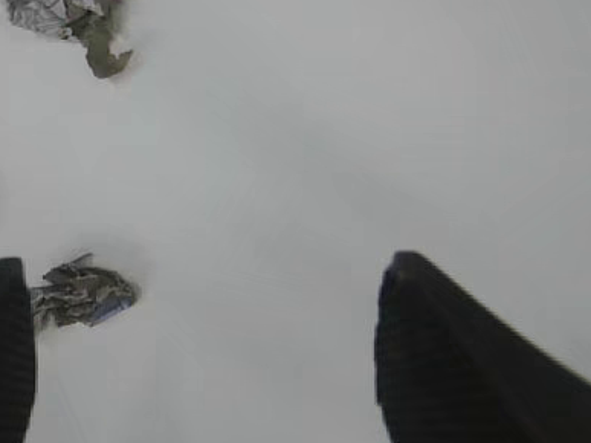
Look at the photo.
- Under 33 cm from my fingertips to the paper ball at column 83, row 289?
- yes
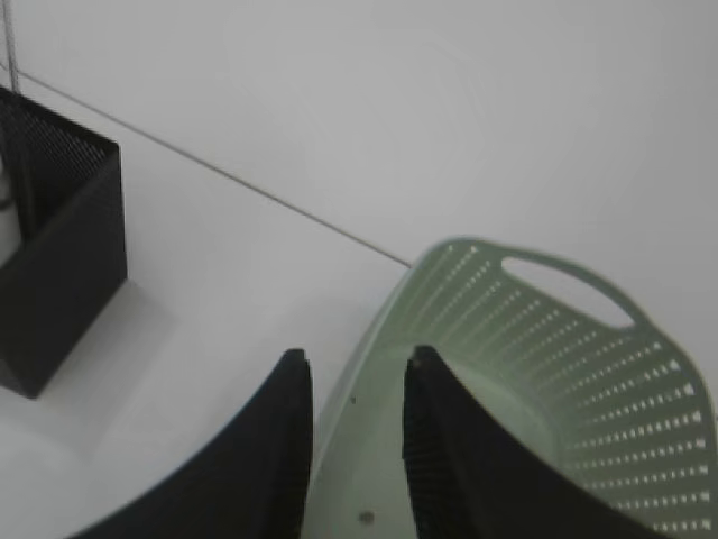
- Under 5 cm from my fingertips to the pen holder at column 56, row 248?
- no
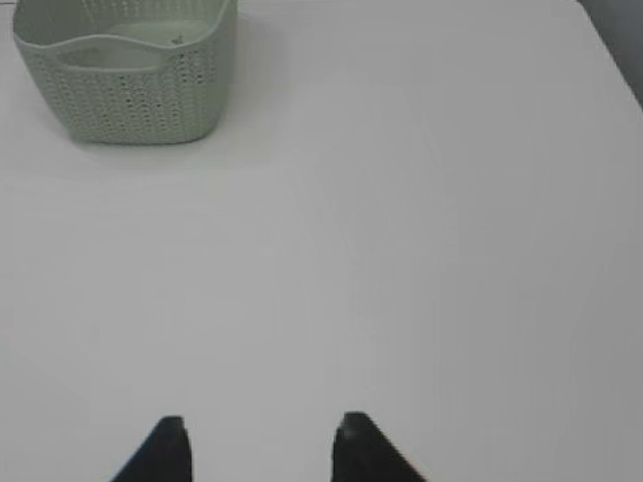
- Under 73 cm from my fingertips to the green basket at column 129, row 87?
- yes
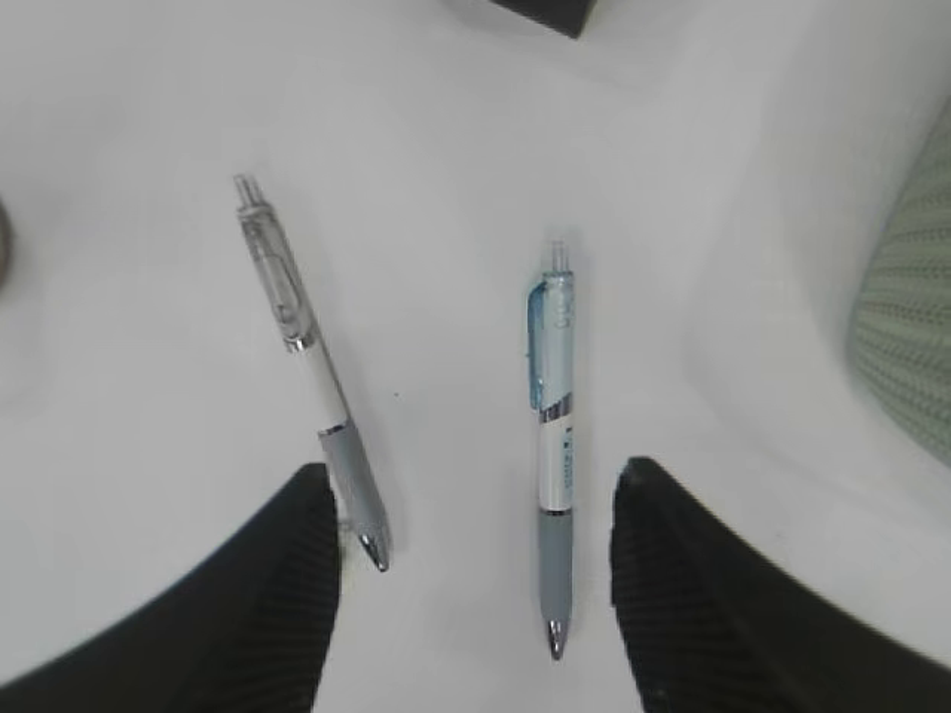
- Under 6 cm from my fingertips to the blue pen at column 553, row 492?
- no
